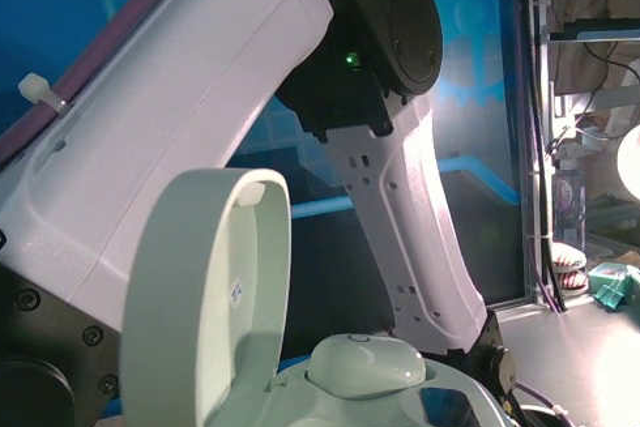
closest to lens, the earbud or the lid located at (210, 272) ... lid
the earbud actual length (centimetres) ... 2.0
